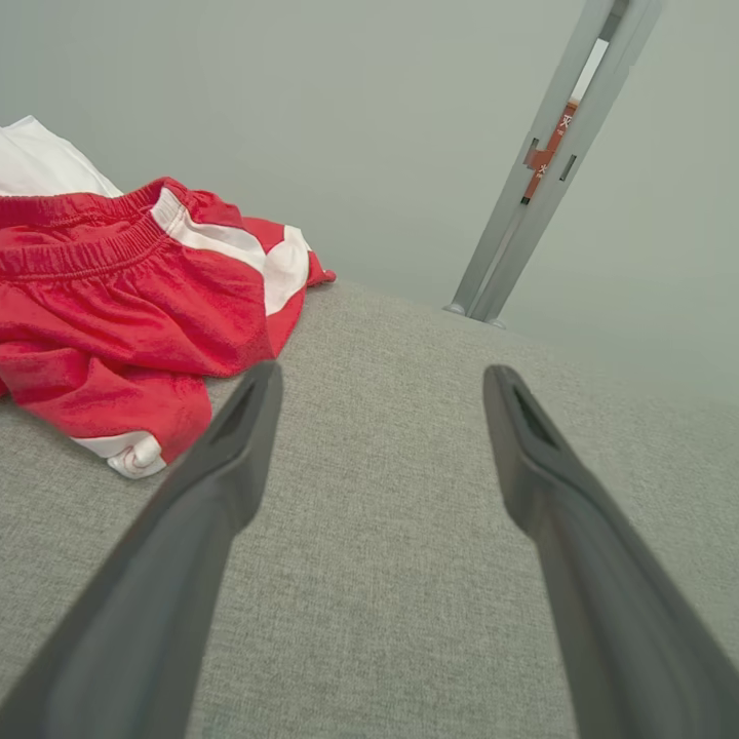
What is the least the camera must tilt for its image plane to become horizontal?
Approx. 53°

